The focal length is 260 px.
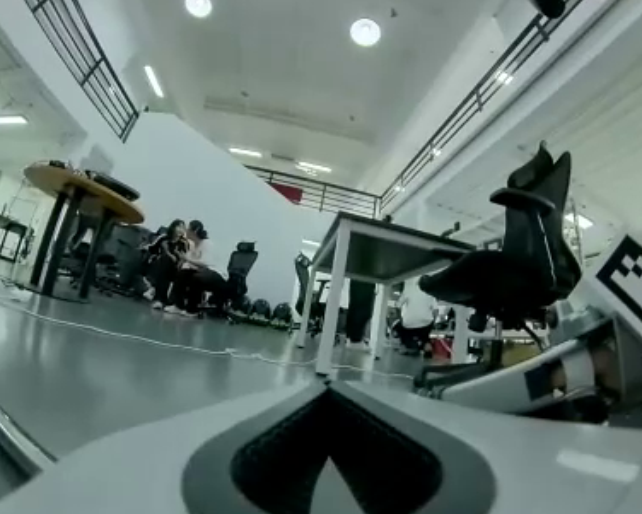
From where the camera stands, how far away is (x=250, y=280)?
404.6 centimetres

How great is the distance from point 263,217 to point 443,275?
12.863ft

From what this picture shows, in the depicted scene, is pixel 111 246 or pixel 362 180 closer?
pixel 111 246

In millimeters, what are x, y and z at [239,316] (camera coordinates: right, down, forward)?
(-1214, 898, 3684)

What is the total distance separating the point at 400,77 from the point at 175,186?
5468mm

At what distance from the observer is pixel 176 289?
108.79 inches

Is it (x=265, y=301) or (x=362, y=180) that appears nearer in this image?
(x=265, y=301)

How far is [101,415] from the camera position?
0.317 meters

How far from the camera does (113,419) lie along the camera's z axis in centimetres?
32.3

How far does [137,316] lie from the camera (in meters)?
1.533

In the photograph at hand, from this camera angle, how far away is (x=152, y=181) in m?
4.033

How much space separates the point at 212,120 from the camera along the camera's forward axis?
7637 mm

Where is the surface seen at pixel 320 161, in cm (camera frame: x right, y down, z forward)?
(-2.7, -351.2, 904.5)

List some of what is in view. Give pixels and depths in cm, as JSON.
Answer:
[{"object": "office chair", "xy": [511, 265], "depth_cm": 70.6}, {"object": "desk", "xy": [367, 250], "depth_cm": 148.7}]

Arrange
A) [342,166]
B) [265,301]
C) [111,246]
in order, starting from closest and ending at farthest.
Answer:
1. [111,246]
2. [265,301]
3. [342,166]

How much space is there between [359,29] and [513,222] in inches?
173.38

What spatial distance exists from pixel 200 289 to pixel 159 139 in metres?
3.564

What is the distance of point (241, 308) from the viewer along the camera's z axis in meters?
3.784
